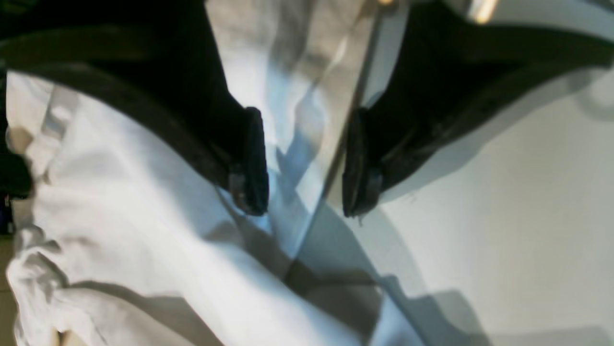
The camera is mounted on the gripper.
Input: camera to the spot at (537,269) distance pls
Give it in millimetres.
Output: 84 millimetres
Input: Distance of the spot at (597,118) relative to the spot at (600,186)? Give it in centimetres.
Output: 2.2 centimetres
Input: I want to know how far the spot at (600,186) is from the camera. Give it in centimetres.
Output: 7.6 centimetres
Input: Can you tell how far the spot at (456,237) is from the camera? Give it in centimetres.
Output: 9.6 centimetres
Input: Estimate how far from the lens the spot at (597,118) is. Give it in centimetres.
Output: 7.9 centimetres
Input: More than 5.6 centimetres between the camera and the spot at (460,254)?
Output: yes
